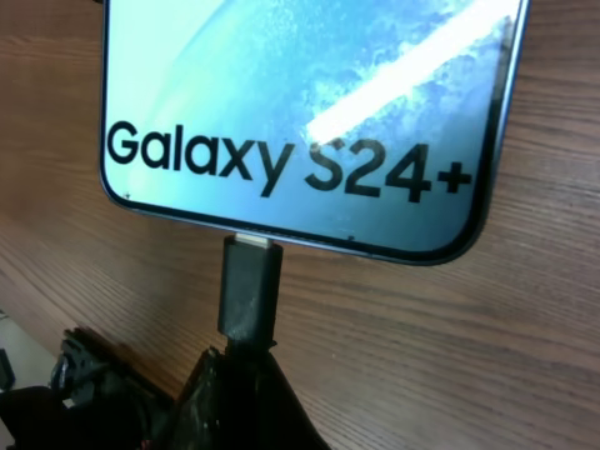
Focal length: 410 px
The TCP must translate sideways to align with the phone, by 0.4 inches right.
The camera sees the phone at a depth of 2.6 inches.
